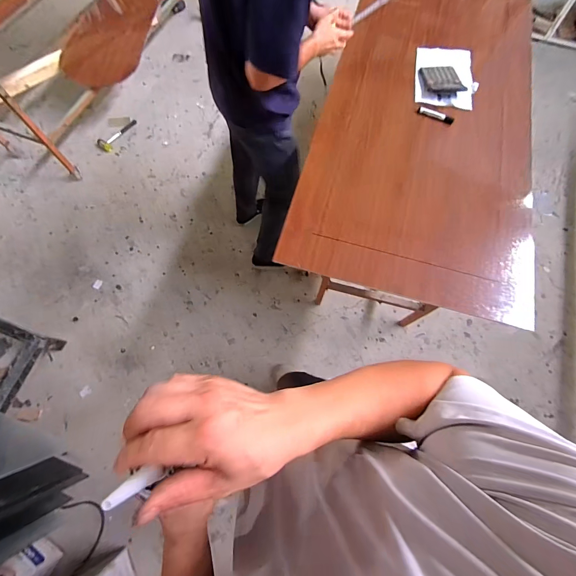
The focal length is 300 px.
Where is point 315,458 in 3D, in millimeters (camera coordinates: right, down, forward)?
(33, 209, 369)

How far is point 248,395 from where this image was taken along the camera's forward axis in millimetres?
278

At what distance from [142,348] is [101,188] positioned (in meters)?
1.14

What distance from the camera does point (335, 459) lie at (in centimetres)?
33.9

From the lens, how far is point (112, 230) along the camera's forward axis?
1867 millimetres

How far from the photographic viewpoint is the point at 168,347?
1605mm

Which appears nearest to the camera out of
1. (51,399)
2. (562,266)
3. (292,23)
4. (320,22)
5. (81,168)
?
(292,23)

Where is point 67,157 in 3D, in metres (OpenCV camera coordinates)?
(-1.471, -0.872, 2.008)

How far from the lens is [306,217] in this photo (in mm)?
925

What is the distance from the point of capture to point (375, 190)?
98.9 centimetres

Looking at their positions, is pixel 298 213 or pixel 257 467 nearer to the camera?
pixel 257 467

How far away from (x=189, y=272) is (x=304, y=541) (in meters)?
1.63

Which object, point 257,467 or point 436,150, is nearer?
point 257,467

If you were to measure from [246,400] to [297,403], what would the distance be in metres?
0.05

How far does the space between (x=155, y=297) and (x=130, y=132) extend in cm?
129.7

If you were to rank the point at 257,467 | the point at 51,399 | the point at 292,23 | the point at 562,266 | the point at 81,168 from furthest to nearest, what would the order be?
the point at 81,168 > the point at 562,266 > the point at 51,399 > the point at 292,23 > the point at 257,467

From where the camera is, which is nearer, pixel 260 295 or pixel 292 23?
pixel 292 23

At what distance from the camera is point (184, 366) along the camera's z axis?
5.149ft

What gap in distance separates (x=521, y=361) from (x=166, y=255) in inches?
81.23

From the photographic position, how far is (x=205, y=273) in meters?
1.76

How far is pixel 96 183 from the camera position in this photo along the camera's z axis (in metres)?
1.99

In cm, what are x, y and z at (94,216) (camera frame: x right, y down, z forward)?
(-122.7, -45.8, 190.9)

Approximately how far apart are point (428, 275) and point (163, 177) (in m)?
1.87
